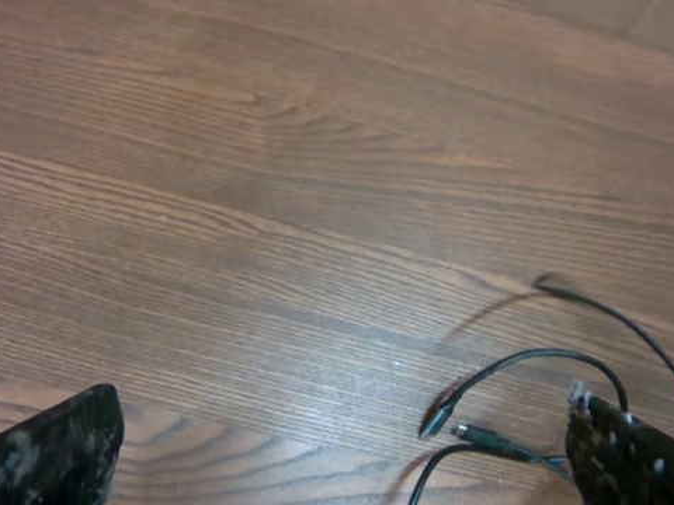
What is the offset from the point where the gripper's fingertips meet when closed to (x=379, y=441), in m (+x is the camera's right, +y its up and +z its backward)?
(0.028, -0.100, -0.226)

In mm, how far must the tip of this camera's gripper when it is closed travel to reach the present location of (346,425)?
243

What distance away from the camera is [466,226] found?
406 mm

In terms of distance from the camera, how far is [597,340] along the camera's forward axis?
37.9cm

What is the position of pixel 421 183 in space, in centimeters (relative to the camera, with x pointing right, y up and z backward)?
(7.8, 6.4, -41.8)

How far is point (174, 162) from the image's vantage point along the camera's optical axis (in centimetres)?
38.8

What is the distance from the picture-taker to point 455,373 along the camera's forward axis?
13.73 inches

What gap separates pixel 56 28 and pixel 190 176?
0.663 feet

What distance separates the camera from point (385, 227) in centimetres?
39.2

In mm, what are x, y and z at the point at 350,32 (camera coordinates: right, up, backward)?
(14, 234, -484)

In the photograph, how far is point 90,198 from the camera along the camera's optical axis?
1.190 feet

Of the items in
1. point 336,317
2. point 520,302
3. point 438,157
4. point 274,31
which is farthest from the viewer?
point 274,31

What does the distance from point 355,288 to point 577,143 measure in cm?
29.7

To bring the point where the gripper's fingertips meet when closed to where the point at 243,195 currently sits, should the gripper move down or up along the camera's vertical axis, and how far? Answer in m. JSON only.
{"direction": "up", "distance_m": 0.081}

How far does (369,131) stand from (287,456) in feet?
0.95

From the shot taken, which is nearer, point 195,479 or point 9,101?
point 195,479

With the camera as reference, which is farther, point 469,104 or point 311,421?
point 469,104

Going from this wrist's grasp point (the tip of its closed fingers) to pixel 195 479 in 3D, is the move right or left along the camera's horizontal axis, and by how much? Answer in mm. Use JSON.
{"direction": "left", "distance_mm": 93}

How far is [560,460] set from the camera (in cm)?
33.3

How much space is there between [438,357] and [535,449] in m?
0.10

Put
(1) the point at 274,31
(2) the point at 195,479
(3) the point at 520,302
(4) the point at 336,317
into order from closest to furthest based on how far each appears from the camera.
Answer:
(2) the point at 195,479 < (4) the point at 336,317 < (3) the point at 520,302 < (1) the point at 274,31

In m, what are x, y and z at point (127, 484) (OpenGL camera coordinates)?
(-0.132, -0.146, -0.288)

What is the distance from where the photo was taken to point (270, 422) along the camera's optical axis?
12.41 inches

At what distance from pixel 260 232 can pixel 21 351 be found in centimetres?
18.2

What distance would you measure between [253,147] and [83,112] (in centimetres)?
14.5

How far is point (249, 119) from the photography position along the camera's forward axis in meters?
0.42

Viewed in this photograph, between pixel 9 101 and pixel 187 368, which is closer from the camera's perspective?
pixel 187 368
